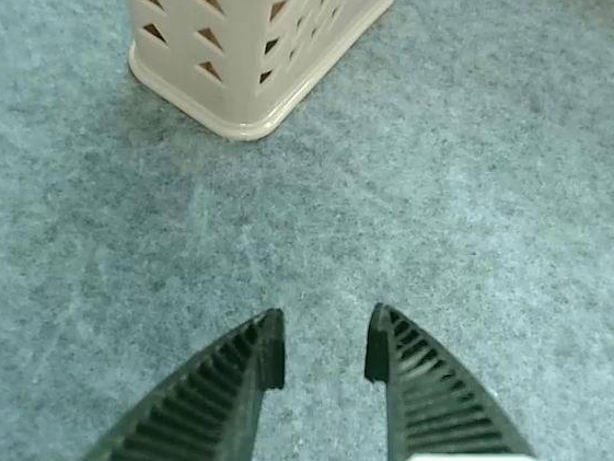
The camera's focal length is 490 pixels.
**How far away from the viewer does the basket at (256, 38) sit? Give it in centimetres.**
16.3 centimeters or so.

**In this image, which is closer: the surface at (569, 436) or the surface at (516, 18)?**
Looks like the surface at (569, 436).

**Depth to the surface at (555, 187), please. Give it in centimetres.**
Roughly 22.7 centimeters.

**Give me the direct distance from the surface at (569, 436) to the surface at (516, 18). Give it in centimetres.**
22.1 centimeters or so.

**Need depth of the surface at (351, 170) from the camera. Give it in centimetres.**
Looks like 21.1 centimeters.

